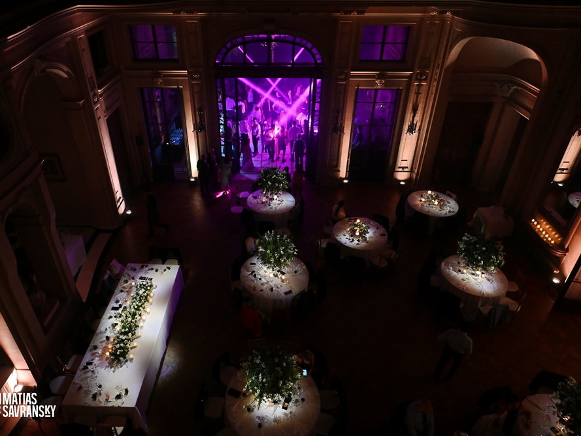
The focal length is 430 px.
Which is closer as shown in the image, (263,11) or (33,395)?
(33,395)

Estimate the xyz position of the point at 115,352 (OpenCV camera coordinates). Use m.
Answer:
(-2.77, 2.13, 6.87)

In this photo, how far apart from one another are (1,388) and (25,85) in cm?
494

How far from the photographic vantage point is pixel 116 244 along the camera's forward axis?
11.0 metres

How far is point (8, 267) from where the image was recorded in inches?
254

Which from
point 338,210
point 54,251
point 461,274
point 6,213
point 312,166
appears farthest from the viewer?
point 312,166

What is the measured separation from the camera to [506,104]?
41.3 ft

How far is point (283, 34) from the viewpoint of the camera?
11861mm

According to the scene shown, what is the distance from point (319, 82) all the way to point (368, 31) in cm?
229

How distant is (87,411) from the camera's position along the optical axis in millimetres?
6428

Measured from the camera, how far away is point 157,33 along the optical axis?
11906 mm

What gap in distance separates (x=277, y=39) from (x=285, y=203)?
4563 millimetres

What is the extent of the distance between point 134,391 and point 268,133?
34.3 feet

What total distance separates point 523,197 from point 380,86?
16.1 ft

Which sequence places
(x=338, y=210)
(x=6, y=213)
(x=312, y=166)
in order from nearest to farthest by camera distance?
(x=6, y=213)
(x=338, y=210)
(x=312, y=166)

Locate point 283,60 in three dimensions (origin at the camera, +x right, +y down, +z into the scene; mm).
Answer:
(-185, -4499, 12377)

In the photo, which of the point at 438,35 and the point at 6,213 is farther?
the point at 438,35

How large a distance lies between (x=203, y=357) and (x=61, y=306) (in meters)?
2.86

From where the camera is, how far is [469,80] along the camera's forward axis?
1244 centimetres

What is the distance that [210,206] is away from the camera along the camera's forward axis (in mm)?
12802

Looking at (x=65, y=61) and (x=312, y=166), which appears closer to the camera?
(x=65, y=61)

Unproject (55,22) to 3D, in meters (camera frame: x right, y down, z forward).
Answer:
(-4.41, -3.66, 8.15)

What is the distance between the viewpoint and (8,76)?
6.27 meters
